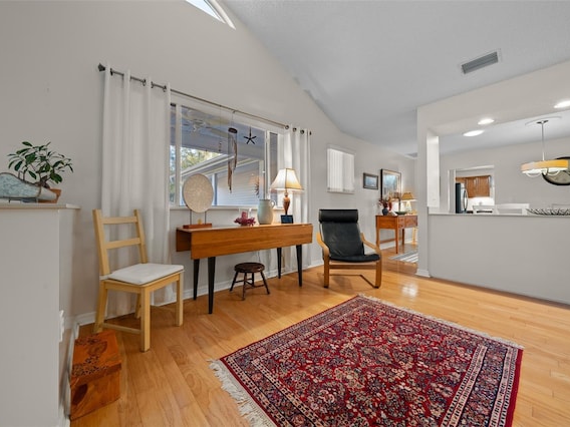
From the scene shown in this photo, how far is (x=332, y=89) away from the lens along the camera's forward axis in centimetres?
347

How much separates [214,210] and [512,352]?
2699 mm

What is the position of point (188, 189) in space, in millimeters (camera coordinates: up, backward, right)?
(235, -2317, -965)

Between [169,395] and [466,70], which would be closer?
[169,395]

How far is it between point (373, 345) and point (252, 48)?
344cm

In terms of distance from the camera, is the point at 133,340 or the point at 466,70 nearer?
the point at 133,340

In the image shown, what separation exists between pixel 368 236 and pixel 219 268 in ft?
11.9

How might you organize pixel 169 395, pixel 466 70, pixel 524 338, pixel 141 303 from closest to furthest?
pixel 169 395
pixel 141 303
pixel 524 338
pixel 466 70

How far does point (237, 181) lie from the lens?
9.90ft

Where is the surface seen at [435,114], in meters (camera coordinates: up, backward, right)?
(1.36, -3.35, 2.06)

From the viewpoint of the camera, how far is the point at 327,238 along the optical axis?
331cm

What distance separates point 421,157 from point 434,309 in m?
2.08

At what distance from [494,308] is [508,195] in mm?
4349

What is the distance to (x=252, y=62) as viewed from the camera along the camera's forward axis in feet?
9.81

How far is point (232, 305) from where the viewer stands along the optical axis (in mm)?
2300

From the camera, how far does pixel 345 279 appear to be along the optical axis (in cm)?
318

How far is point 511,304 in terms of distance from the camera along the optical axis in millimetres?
2425

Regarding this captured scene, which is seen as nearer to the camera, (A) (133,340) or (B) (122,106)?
(A) (133,340)

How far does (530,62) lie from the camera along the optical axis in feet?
8.31

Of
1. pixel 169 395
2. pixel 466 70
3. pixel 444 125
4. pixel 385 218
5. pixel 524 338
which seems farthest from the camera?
pixel 385 218

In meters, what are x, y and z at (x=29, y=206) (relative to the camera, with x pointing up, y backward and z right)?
(0.02, -0.77, -0.86)

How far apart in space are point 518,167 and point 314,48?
5203mm

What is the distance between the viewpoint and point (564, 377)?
4.54 feet
